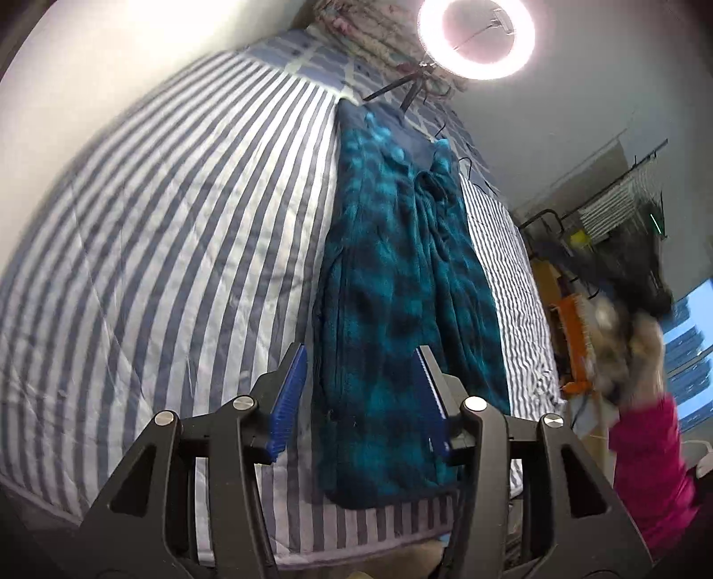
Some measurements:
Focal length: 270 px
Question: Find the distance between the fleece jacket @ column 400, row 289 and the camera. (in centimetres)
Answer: About 28.5 centimetres

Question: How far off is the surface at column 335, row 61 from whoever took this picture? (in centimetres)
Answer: About 70.8 centimetres

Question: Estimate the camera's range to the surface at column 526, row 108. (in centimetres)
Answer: About 132.6 centimetres

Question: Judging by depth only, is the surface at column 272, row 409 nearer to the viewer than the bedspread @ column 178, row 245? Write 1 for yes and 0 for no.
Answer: 1

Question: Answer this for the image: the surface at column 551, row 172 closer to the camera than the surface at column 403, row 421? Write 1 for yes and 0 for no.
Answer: 0

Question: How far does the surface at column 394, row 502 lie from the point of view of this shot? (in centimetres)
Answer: About 16.5 centimetres

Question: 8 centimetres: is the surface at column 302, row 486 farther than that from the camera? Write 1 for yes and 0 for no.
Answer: 1

